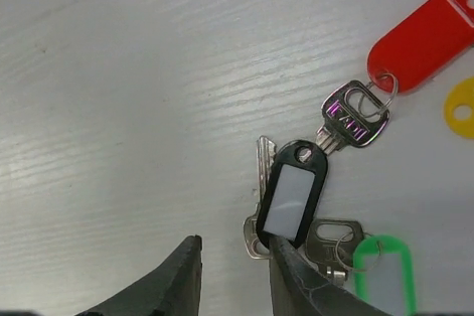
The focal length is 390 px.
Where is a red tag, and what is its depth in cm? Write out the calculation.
Location: (460, 13)
Edges: (415, 11), (453, 57)
Span in pixels = sqrt((453 - 415)^2 + (57 - 11)^2) = 60 px
Actual span ≈ 2.1 cm
Depth = focal length * actual span / span in pixels = 390 * 2.1 / 60 = 13.7 cm
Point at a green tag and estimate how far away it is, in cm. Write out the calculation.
Location: (384, 285)
Edges: (355, 278), (413, 275)
Span in pixels = sqrt((413 - 355)^2 + (278 - 275)^2) = 58 px
Actual span ≈ 2.2 cm
Depth = focal length * actual span / span in pixels = 390 * 2.2 / 58 = 14.8 cm
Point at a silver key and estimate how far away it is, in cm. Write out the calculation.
Location: (266, 147)
Edges: (255, 258), (263, 136)
Span in pixels = sqrt((263 - 255)^2 + (258 - 136)^2) = 122 px
Actual span ≈ 5.3 cm
Depth = focal length * actual span / span in pixels = 390 * 5.3 / 122 = 16.9 cm
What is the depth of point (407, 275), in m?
0.15
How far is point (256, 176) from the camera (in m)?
0.17
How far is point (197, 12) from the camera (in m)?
0.17
